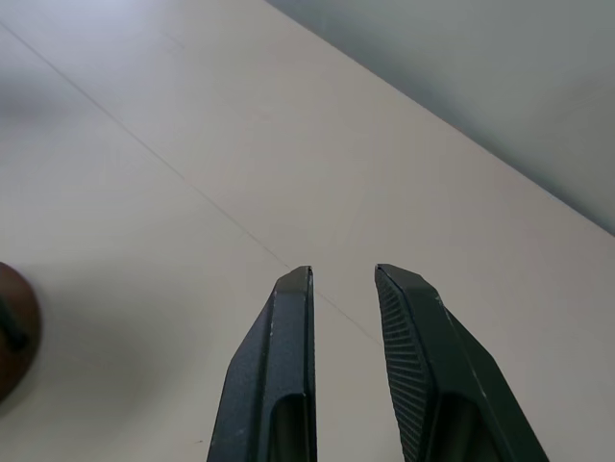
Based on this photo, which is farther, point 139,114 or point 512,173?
point 512,173

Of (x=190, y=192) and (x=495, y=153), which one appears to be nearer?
(x=190, y=192)

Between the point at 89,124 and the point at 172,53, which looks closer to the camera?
the point at 89,124

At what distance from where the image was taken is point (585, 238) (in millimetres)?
430

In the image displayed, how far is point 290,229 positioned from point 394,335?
25.0 centimetres

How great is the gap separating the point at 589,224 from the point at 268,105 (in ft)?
1.326

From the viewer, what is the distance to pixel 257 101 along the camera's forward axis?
0.418 m

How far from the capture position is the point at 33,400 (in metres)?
0.191

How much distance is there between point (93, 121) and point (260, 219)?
6.89 inches

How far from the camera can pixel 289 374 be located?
0.203 ft

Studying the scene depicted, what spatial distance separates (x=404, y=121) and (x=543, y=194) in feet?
0.625

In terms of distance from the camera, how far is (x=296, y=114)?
1.383 ft

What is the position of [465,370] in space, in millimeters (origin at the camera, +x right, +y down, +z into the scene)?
(27, 23, 63)

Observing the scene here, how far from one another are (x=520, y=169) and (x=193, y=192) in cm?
42.3

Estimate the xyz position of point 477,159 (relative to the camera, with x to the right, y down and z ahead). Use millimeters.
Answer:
(210, -86, 455)

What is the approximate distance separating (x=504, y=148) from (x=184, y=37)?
16.98 inches

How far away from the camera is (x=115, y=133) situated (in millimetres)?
334

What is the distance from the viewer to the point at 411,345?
0.225 feet

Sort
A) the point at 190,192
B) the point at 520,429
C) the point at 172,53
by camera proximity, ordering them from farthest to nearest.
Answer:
1. the point at 172,53
2. the point at 190,192
3. the point at 520,429

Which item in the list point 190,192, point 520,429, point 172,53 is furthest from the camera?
point 172,53

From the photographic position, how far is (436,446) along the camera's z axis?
0.208ft

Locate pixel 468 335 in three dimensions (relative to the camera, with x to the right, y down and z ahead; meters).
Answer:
(0.030, 0.019, 0.069)

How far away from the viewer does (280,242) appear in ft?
1.027
